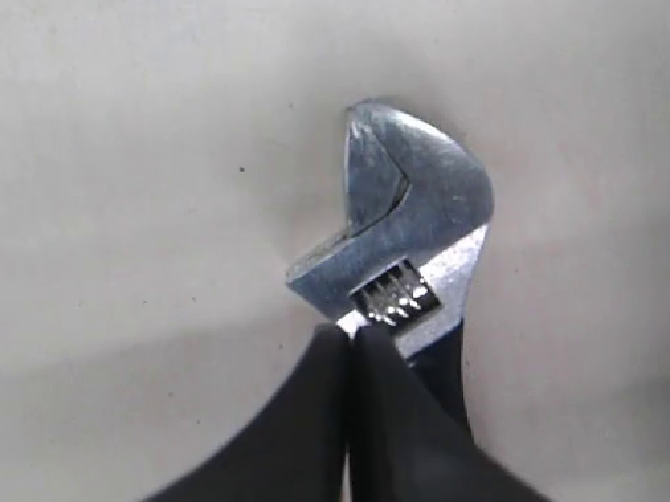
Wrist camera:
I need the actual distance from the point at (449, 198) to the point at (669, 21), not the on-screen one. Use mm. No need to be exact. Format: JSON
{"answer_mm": 67}
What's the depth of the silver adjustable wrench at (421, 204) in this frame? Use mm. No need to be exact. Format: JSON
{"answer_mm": 139}
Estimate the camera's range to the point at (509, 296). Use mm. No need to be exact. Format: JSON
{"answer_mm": 165}
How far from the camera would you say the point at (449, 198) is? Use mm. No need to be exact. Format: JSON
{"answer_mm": 139}
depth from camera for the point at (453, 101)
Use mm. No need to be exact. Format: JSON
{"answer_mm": 152}
